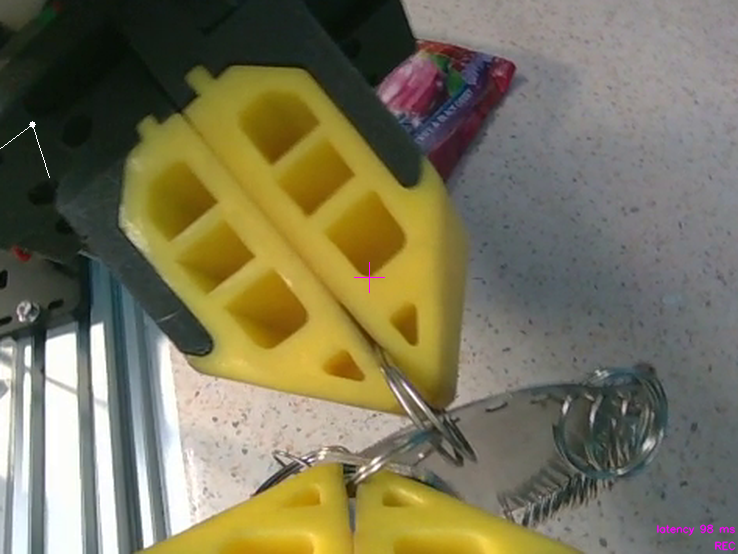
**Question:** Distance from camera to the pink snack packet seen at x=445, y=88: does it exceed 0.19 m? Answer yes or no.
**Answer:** Yes

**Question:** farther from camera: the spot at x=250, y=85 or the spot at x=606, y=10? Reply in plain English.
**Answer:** Looks like the spot at x=606, y=10.

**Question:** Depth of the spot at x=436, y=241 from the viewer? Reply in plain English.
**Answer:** Roughly 0.097 m from the viewpoint.

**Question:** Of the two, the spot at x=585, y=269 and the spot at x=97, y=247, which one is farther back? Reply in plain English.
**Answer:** The spot at x=585, y=269, I'd say.

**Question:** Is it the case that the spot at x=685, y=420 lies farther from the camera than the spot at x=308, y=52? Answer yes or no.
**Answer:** Yes

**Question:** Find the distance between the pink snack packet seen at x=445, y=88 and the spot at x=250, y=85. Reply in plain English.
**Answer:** It's about 0.336 m.

